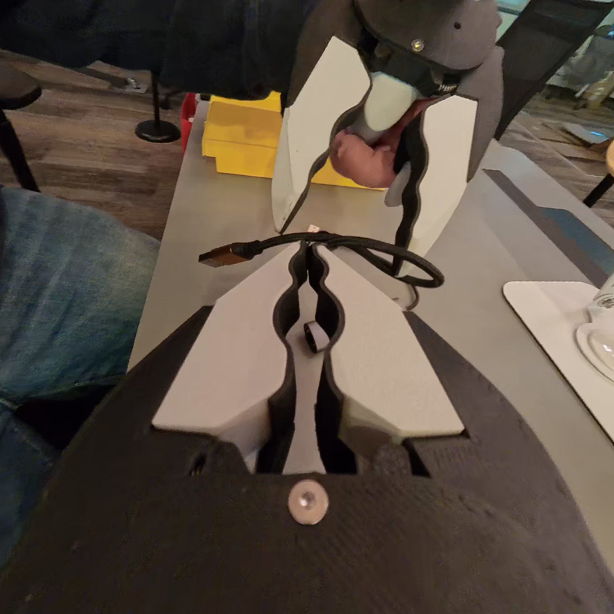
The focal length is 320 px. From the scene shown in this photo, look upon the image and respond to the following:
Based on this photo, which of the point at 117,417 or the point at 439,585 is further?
the point at 117,417

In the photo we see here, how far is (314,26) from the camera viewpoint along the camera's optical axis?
138 millimetres

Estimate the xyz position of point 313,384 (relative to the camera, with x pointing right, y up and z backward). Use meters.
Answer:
(0.006, -0.064, -0.281)

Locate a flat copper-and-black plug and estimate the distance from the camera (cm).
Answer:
(223, 256), 15.2 cm

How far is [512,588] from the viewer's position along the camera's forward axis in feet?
0.148

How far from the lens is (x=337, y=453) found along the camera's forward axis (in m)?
0.250

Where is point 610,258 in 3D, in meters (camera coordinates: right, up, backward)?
(0.487, 0.080, -0.516)

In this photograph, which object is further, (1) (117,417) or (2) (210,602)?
(1) (117,417)

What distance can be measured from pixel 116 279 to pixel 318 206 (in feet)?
0.896

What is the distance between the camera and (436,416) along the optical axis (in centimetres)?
6.8

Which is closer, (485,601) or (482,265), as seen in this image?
(485,601)

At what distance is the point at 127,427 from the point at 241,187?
1.409 ft

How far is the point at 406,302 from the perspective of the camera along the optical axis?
0.365m

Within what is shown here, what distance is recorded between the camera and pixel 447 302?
0.377m

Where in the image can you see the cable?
(359, 244)

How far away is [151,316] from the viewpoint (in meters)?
0.291

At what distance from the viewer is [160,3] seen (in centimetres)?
20.9

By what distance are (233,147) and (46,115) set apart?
2.095 m

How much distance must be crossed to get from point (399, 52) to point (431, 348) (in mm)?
145
